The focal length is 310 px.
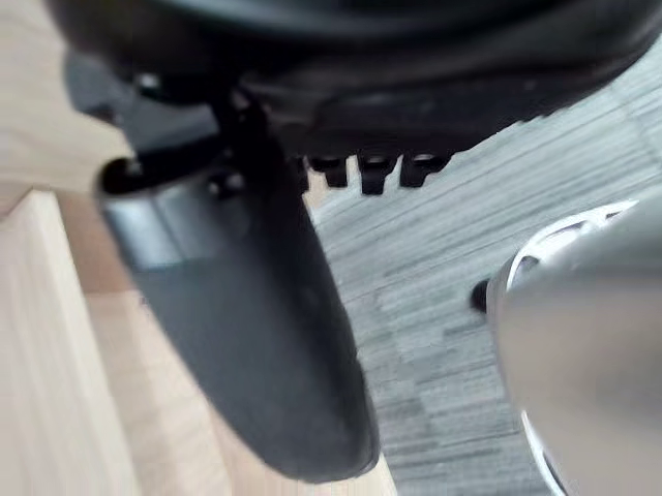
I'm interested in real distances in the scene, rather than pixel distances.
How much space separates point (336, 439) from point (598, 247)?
0.135 meters

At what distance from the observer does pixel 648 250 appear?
108 mm

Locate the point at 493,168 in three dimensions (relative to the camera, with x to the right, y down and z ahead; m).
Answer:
(0.278, -0.148, 0.557)

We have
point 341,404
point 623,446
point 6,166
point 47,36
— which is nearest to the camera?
point 341,404

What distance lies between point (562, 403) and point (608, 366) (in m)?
0.030

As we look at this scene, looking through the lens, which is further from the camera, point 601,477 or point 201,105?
point 601,477

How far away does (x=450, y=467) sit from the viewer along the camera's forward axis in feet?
1.907

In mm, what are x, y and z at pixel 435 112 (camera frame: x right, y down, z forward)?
(17, -25, 55)

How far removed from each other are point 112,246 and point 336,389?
47.5 cm

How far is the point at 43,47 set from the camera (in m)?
0.196

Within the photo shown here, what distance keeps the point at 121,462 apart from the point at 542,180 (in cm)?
66.7

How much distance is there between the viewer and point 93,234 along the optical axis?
1.259 feet

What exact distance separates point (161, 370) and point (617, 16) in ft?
2.582

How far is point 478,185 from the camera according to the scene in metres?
0.567

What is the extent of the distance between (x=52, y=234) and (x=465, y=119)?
1.203ft

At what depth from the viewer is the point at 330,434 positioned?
0.073m

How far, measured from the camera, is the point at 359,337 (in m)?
0.654

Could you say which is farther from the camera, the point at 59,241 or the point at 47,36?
the point at 59,241

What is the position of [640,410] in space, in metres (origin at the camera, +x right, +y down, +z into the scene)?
(0.104, 0.055, 0.105)

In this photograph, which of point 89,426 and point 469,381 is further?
point 469,381

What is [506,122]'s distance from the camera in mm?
61

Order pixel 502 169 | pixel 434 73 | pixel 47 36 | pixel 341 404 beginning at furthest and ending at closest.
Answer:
pixel 502 169 > pixel 47 36 > pixel 341 404 > pixel 434 73

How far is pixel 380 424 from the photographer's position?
63.4 cm
